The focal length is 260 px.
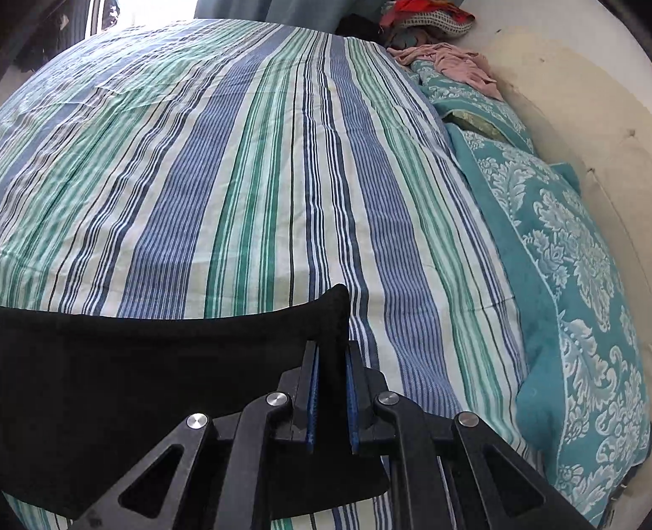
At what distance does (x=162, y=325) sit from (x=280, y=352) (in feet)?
0.240

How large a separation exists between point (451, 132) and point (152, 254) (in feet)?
1.653

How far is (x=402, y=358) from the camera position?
184mm

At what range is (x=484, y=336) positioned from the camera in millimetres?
214

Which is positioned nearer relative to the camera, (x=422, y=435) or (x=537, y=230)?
(x=422, y=435)

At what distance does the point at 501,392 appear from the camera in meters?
0.184

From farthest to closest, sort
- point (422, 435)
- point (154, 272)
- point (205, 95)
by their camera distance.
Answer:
1. point (205, 95)
2. point (154, 272)
3. point (422, 435)

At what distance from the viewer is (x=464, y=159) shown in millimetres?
356

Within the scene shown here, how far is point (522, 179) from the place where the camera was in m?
0.300

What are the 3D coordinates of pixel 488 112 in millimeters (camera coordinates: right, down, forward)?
(379, -371, 446)

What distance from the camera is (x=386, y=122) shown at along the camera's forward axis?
37.8 cm

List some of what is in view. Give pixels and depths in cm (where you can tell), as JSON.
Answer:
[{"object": "pink cloth", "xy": [453, 60]}, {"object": "pant leg", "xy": [158, 355], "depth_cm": 12.0}, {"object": "cream headboard", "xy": [579, 119]}]

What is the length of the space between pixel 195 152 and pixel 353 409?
0.274 metres

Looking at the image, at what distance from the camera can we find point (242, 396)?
0.408 feet

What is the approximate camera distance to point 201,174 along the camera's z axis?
0.219 m

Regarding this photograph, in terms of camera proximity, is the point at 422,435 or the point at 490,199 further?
the point at 490,199

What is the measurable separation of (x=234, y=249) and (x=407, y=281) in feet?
0.492

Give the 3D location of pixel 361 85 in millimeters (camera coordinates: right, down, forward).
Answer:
(74, -392, 461)
